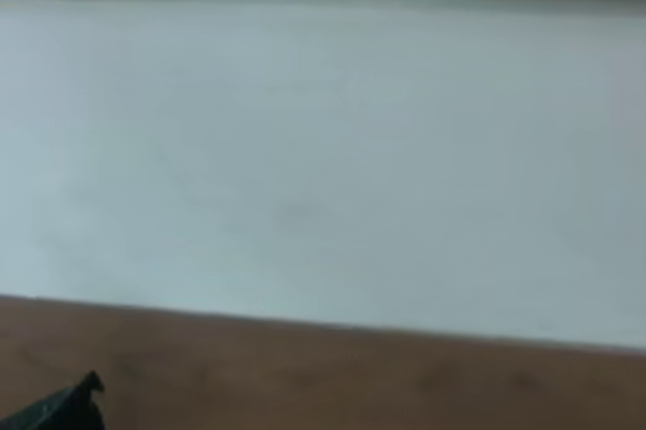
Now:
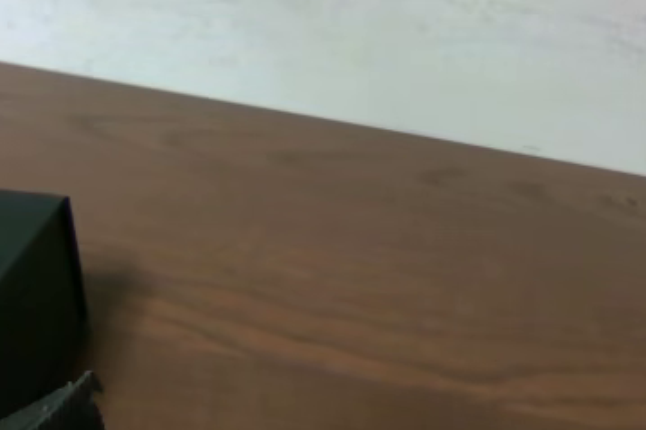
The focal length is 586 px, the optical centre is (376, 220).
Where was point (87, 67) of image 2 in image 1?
[121, 298]
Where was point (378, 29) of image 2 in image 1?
[371, 249]
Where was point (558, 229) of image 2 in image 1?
[548, 422]
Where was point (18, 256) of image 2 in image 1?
out of view
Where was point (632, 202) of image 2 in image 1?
[613, 379]
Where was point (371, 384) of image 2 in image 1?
out of view
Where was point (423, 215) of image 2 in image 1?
[427, 424]
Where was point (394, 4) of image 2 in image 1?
[382, 229]
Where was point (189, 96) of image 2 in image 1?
[212, 314]
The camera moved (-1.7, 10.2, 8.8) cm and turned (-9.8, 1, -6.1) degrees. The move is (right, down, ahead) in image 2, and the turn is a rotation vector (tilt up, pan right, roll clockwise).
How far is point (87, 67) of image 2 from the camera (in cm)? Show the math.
In image 1: (121, 298)
Lens distortion: small
With the camera's turn undone = (121, 298) rotated by (9.8, -1, 6.1) degrees = (108, 170)
Shift in y = 170 − 67 = 103 px
Pixels from centre = 170 − 220 = -50 px
Depth = (focal length × move down − pixels from centre × move ahead) ÷ shift = (586 × 10.2 − (-50) × 8.8) ÷ 103 = (5977.2 − (-440)) ÷ 103 = 6417.2 ÷ 103 = 62.3 cm
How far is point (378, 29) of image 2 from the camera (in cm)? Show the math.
In image 1: (371, 249)
Lens distortion: small
With the camera's turn undone = (371, 249) rotated by (9.8, -1, 6.1) degrees = (363, 147)
Shift in y = 147 − 29 = 118 px
Pixels from centre = 147 − 220 = -73 px
Depth = (focal length × move down − pixels from centre × move ahead) ÷ shift = (586 × 10.2 − (-73) × 8.8) ÷ 118 = (5977.2 − (-642.4)) ÷ 118 = 6619.6 ÷ 118 = 56.1 cm
